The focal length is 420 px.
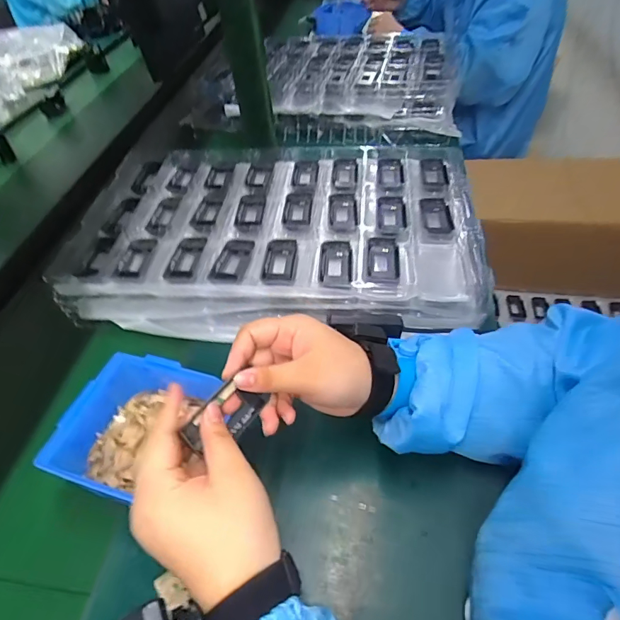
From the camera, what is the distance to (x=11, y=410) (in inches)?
26.89

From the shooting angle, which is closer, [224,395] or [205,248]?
[224,395]

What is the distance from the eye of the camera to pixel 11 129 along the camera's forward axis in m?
1.09

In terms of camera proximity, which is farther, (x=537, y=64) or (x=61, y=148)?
(x=61, y=148)

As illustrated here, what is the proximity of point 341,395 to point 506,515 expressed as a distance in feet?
0.46

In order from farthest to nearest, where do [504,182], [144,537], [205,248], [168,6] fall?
[168,6] > [504,182] > [205,248] > [144,537]

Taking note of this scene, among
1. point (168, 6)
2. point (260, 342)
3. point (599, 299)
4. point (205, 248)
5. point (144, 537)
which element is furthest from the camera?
point (168, 6)

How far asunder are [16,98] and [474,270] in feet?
4.06

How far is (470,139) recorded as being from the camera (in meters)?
1.10

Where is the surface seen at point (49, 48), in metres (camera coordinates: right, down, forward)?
(-0.740, -0.742, 1.205)

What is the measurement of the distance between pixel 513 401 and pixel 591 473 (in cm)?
9.1

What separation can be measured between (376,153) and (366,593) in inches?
21.53

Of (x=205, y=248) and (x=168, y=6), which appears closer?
(x=205, y=248)

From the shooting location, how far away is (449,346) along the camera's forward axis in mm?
361

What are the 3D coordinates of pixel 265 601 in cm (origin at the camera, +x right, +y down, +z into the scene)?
(-2.8, 18.2, 26.4)

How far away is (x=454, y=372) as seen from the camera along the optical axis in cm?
34.8

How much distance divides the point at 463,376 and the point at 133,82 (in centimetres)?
131.6

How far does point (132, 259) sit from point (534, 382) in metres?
0.46

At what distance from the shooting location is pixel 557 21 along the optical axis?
0.89 meters

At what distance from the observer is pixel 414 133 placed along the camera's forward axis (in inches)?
29.80

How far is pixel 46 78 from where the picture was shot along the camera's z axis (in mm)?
1163

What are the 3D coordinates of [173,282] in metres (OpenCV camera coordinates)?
(-0.155, -0.031, 0.483)

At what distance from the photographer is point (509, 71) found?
898 mm
